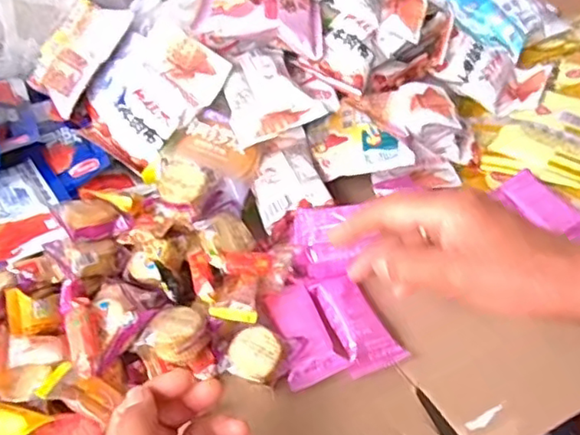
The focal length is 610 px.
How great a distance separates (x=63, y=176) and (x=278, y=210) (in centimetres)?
20.0

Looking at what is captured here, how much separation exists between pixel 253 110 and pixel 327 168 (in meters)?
0.087

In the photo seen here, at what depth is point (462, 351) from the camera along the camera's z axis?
45.8 cm

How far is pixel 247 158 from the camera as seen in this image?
54.7 cm

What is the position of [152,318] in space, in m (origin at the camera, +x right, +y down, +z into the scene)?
(-0.101, 0.074, 0.439)

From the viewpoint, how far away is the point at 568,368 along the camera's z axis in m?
0.436

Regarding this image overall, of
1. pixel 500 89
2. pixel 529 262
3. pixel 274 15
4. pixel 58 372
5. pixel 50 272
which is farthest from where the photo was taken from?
pixel 500 89

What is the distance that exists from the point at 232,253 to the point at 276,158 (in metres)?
0.123

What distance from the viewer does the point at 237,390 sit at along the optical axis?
1.427 feet

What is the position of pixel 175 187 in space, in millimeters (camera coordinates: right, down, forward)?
(-95, -25, 502)

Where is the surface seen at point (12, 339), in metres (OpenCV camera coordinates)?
(-0.194, 0.085, 0.413)

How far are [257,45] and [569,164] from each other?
30.9cm

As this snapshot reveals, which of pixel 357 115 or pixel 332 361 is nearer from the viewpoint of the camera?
pixel 332 361

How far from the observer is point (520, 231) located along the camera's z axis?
326 mm

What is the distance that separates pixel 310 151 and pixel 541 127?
21.9cm

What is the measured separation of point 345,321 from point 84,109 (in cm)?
35.0

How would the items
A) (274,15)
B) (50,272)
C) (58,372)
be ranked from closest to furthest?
(58,372) < (50,272) < (274,15)

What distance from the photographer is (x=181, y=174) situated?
51.1 centimetres

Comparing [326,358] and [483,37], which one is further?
[483,37]

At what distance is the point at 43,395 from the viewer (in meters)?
0.395

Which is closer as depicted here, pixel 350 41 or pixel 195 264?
pixel 195 264

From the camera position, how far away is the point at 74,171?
21.83 inches

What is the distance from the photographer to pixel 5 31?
647 millimetres
